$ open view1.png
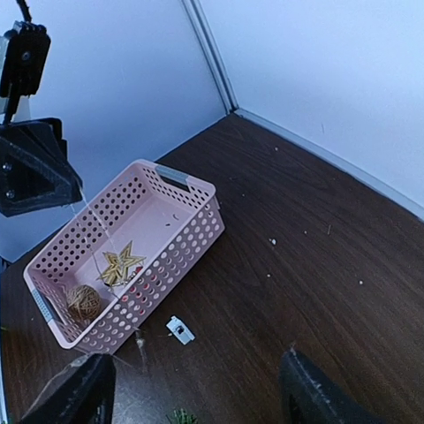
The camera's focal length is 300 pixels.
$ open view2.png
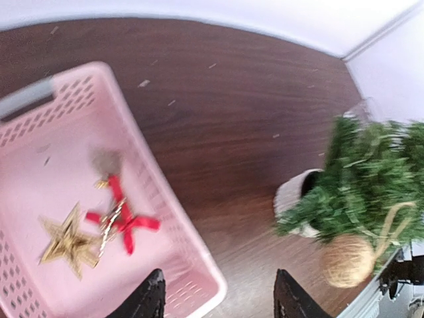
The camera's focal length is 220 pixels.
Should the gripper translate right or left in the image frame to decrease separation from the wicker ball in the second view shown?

Right.

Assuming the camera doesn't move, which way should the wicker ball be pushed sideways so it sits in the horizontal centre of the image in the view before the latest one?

Right.

